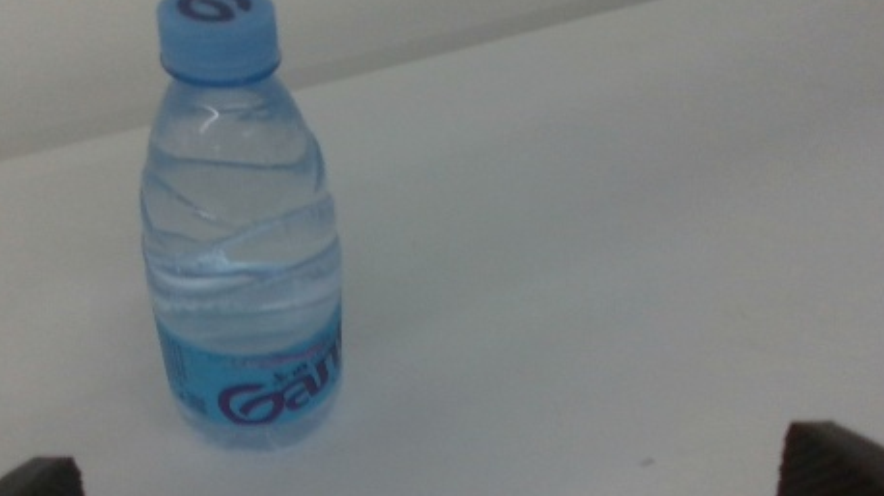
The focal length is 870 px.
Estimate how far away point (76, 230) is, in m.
0.43
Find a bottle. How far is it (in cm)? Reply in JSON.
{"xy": [238, 207], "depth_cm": 25.6}
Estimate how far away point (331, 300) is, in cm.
30.1
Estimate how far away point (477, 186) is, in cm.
48.6
